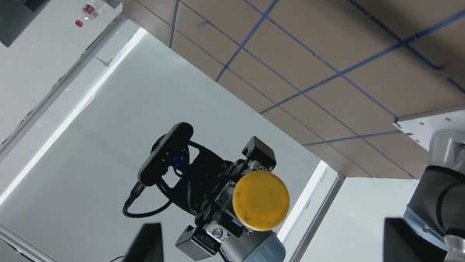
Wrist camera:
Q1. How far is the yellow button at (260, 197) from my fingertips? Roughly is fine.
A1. roughly 0.10 m

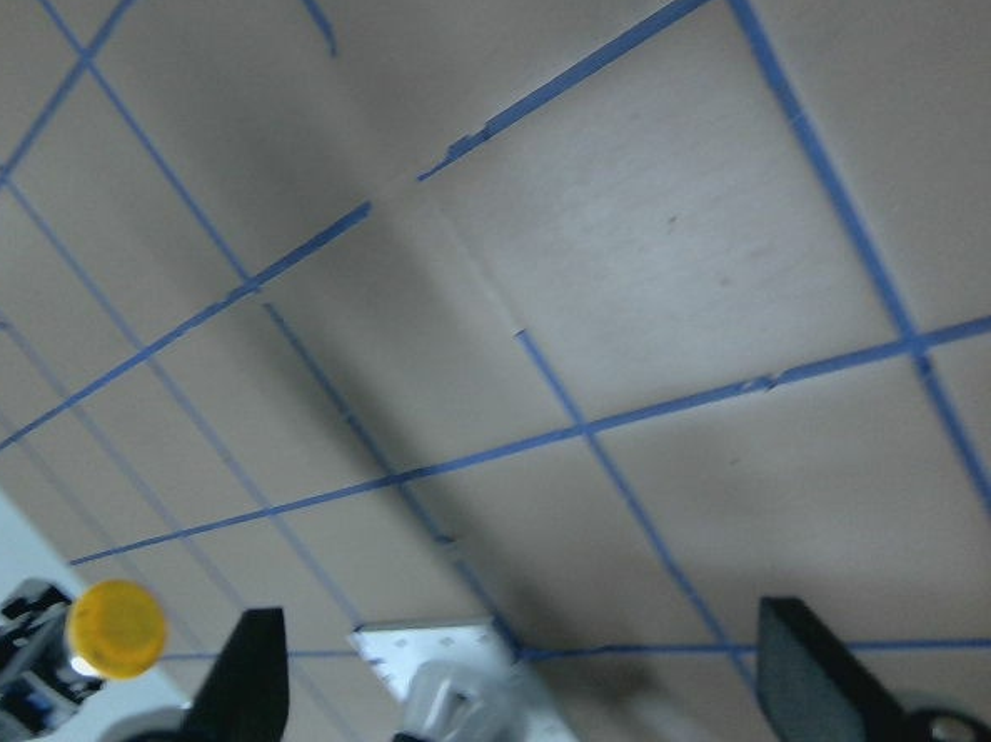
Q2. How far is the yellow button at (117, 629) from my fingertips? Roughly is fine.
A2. roughly 0.29 m

